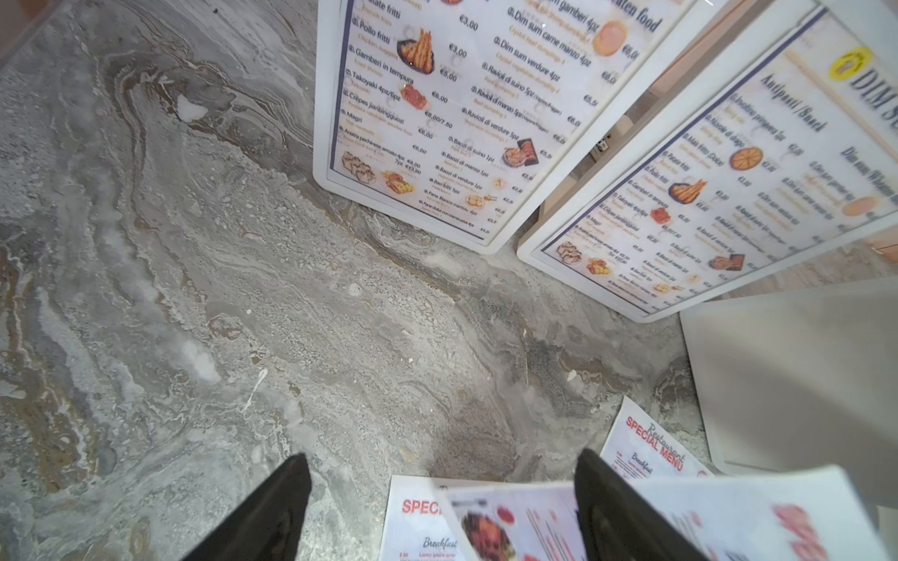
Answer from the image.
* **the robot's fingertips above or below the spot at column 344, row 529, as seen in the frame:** above
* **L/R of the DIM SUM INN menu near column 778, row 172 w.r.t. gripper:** right
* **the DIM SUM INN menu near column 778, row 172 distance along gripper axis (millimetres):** 135
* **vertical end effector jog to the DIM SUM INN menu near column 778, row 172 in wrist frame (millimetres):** up 61
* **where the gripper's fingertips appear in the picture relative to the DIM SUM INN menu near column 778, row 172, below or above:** below
